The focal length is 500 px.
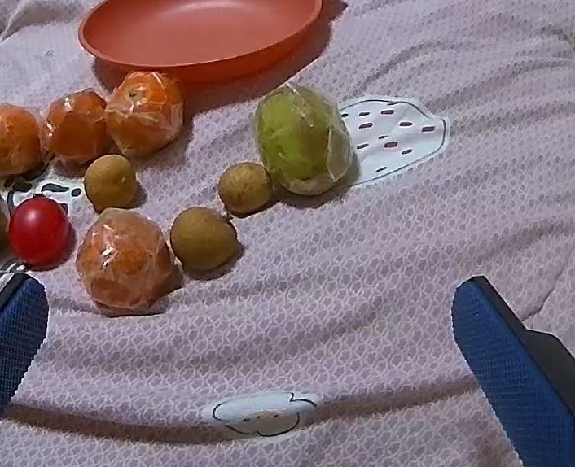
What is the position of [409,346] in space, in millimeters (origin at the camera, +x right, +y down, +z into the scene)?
(42, 40, 166)

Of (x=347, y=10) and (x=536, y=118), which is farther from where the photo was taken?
(x=347, y=10)

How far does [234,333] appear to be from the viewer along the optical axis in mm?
174

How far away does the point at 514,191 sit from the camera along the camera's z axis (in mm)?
199

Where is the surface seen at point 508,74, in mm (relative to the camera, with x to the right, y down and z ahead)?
(123, -82, 245)

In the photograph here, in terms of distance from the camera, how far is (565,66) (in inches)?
10.10

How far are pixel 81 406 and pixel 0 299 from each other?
8.1 centimetres

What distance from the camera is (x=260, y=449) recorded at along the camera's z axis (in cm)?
15.6

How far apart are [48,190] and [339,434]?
0.605ft

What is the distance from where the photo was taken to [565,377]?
75 mm

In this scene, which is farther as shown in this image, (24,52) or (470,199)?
(24,52)

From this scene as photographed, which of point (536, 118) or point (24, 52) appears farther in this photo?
point (24, 52)

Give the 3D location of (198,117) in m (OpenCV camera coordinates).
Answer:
(-0.046, -0.060, 0.251)

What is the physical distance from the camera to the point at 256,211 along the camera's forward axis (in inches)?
8.65

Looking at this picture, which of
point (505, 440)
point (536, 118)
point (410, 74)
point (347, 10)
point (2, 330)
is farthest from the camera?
point (347, 10)

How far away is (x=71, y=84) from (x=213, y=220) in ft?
0.516

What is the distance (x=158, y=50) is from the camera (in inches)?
11.34

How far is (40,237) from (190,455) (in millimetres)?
118

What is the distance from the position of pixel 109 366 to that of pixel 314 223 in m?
0.099

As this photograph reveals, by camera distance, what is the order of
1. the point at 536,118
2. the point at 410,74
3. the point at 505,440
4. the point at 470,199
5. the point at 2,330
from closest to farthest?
the point at 2,330, the point at 505,440, the point at 470,199, the point at 536,118, the point at 410,74

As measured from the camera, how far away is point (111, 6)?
30.5cm

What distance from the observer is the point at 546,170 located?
20.5 centimetres

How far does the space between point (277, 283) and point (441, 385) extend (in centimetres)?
7.0
